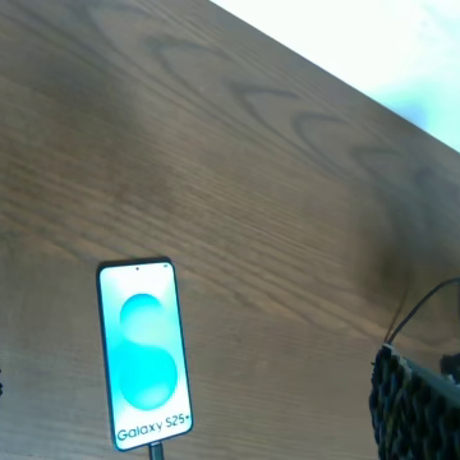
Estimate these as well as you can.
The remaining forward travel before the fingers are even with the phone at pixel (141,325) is 0.227 m.
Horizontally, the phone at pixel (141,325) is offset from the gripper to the left.
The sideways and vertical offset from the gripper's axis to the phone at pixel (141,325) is 0.042 m left and 0.168 m down.
